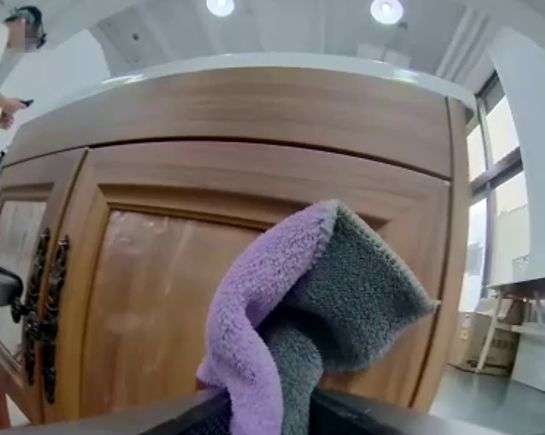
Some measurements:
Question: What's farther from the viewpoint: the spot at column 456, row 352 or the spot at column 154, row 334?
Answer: the spot at column 456, row 352

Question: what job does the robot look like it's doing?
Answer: it looks like it's wiping down furniture with a cloth.

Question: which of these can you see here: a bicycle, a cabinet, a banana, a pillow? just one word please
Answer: cabinet

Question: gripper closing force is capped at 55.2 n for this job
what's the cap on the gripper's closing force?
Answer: the closing force is capped at 55.2 n.

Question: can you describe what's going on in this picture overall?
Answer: a purple and grey fuzzy cloth is held up close to the camera in front of a brown wooden cabinet with dark ornate handles. there are tall windows and some boxes off to the right, and lights on the ceiling. part of a person is visible at the upper left edge.

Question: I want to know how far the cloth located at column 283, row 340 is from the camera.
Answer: approx. 3.2 inches

